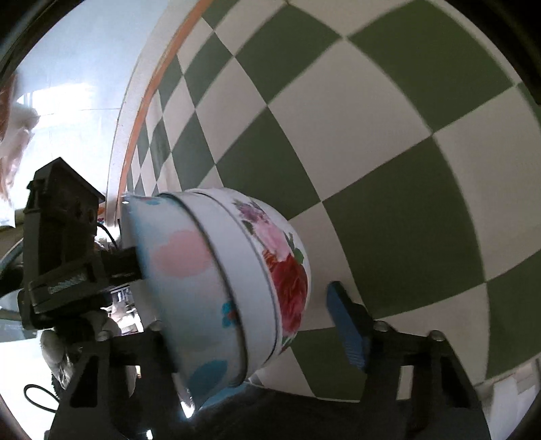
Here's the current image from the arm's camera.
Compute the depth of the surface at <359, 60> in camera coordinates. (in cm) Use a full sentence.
Relative to the camera, the surface at <359, 60> sits at a depth of 7.3 cm.

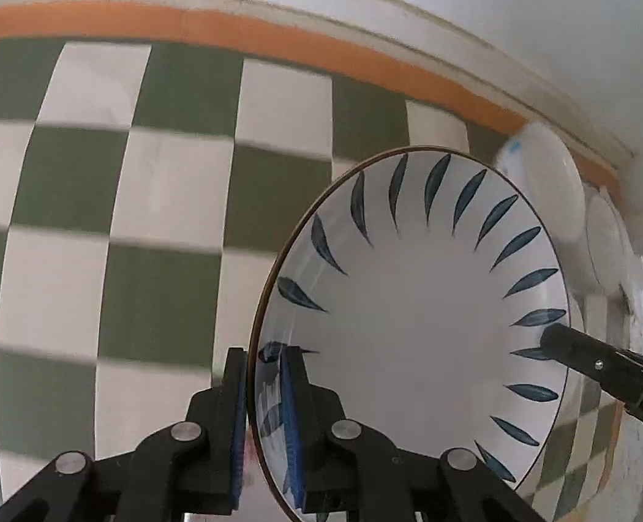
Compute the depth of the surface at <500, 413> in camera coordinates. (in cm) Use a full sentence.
Relative to the camera, the surface at <500, 413> sits at a depth of 17.4 cm.

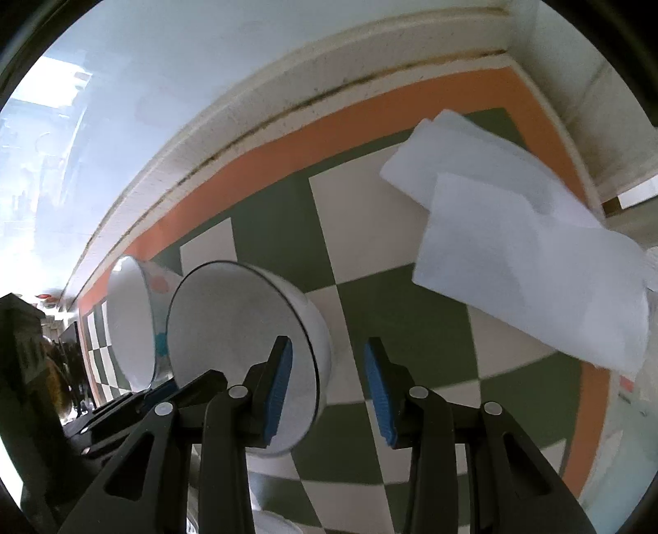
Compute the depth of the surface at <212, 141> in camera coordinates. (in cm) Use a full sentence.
Relative to the camera, the surface at <212, 141> sits at a depth of 17.7 cm.

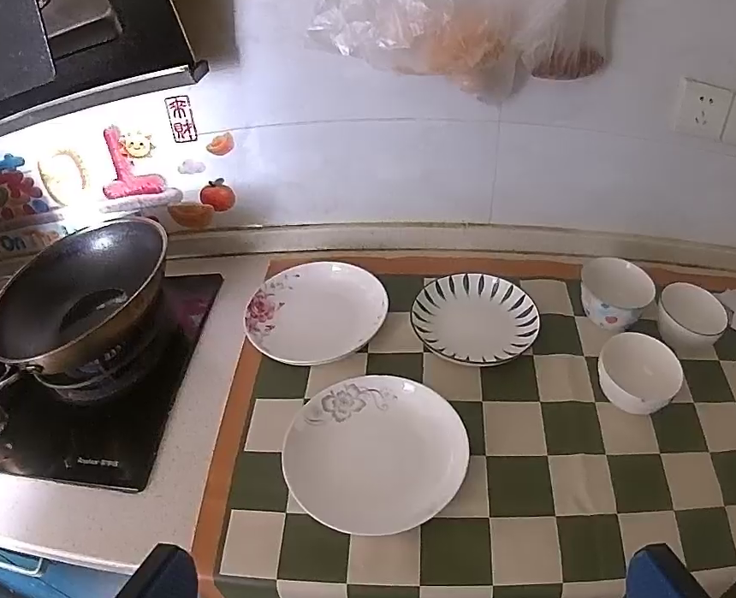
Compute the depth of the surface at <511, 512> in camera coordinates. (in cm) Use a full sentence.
Relative to the camera, the surface at <511, 512> sits at a depth of 51.1 cm.

